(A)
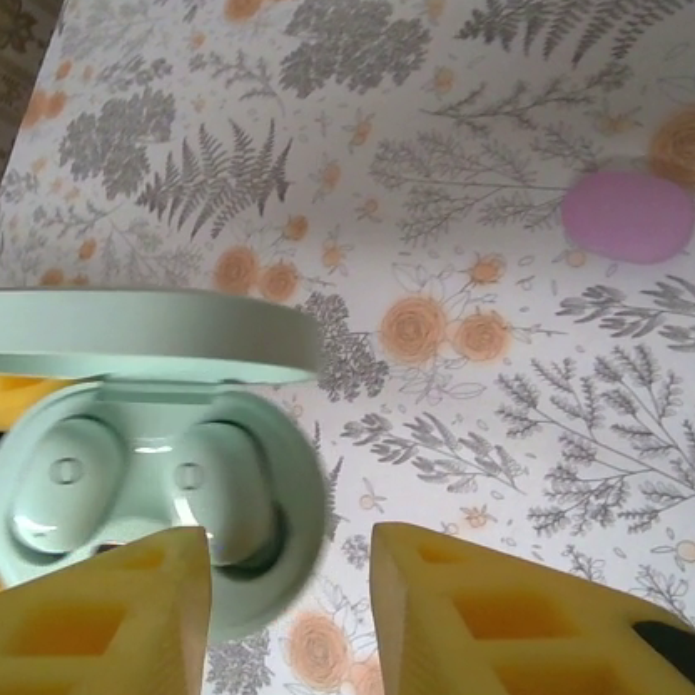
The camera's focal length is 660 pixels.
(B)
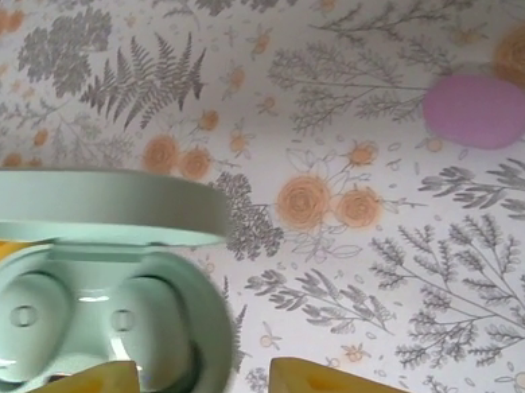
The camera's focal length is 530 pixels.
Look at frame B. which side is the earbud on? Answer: left
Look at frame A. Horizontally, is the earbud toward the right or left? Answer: left
